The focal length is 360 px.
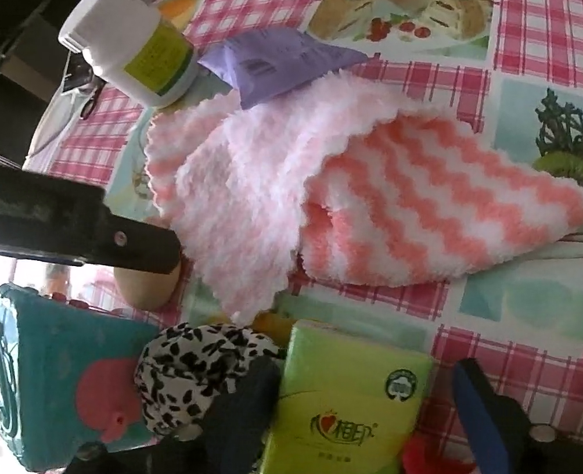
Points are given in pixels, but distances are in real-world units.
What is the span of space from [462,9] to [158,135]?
19.0cm

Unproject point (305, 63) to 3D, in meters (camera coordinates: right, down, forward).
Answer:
(0.003, -0.076, 0.143)

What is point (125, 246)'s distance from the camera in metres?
0.12

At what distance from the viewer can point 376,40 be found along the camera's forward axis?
0.17 m

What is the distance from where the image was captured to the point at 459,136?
13.3cm

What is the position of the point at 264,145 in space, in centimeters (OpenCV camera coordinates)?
(-1.2, -3.9, 14.9)

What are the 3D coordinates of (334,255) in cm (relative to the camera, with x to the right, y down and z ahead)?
(1.5, 0.7, 12.4)

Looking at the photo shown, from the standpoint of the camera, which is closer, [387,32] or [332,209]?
[332,209]

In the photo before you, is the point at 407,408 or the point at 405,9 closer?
the point at 407,408

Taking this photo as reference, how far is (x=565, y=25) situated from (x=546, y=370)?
0.598 ft

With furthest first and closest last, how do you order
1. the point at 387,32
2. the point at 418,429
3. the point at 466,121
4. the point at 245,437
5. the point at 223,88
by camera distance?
the point at 223,88
the point at 387,32
the point at 466,121
the point at 418,429
the point at 245,437

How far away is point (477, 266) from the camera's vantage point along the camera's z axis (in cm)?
11.2

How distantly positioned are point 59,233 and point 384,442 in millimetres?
119

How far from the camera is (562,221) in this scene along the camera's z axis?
9.5cm

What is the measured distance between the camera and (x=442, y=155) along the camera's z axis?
13.3 centimetres

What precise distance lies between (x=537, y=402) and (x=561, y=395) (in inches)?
0.40

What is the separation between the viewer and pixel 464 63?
148 millimetres

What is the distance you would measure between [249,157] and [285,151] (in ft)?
0.08

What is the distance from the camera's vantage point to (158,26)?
0.19 meters

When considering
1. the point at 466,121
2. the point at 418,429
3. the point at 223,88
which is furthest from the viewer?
the point at 223,88

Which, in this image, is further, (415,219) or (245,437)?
(415,219)

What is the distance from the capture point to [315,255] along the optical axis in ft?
0.43

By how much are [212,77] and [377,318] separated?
0.644 ft
